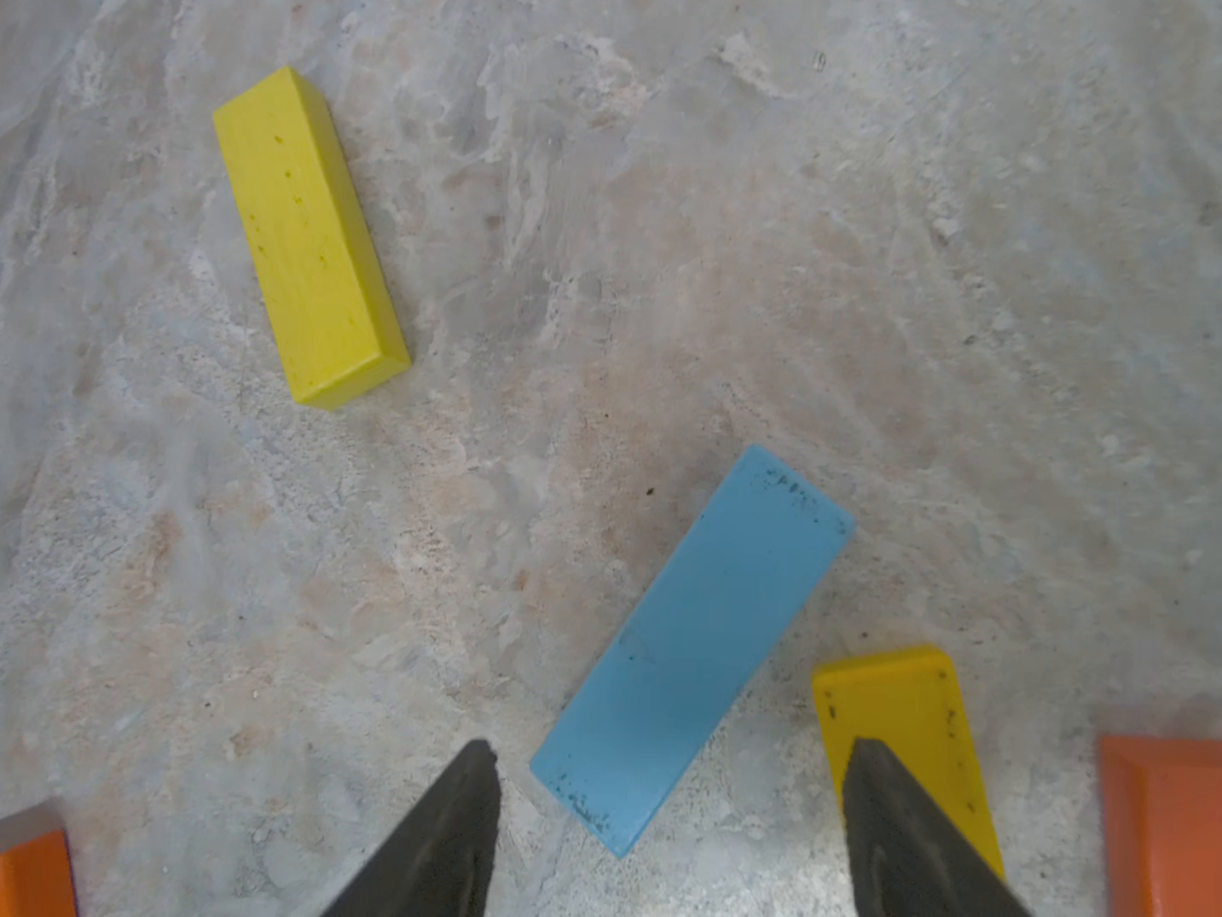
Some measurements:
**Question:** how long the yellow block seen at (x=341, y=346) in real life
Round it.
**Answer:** approximately 0.09 m

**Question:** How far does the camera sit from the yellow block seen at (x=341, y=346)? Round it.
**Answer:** approximately 0.15 m

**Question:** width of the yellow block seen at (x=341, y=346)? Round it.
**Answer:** approximately 0.03 m

